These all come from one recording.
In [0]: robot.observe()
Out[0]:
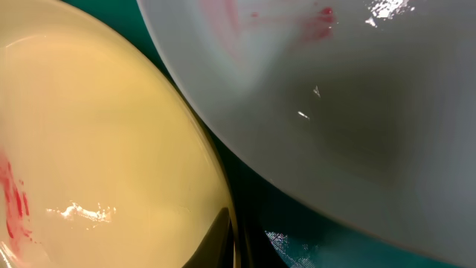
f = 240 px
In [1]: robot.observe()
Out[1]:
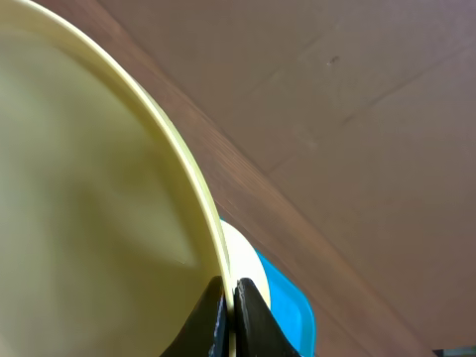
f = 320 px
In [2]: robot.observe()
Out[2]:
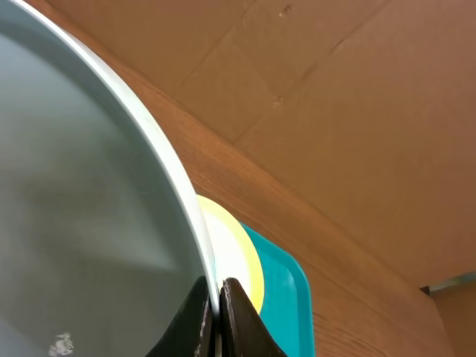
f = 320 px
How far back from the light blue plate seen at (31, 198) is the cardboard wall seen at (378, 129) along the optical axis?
49.1 centimeters more distance.
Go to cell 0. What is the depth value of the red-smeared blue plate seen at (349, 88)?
The depth is 7.8 centimeters.
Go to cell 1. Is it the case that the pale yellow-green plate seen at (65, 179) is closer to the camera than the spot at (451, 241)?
Yes.
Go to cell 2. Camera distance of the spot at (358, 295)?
About 64.8 centimeters from the camera.
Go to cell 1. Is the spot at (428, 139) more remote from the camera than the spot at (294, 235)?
No.
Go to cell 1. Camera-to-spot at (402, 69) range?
I'd estimate 49.9 centimeters.
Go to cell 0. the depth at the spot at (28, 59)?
That's 11.4 centimeters.
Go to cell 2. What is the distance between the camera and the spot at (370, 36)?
50.4 centimeters, roughly.
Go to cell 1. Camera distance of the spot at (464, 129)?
I'd estimate 52.4 centimeters.
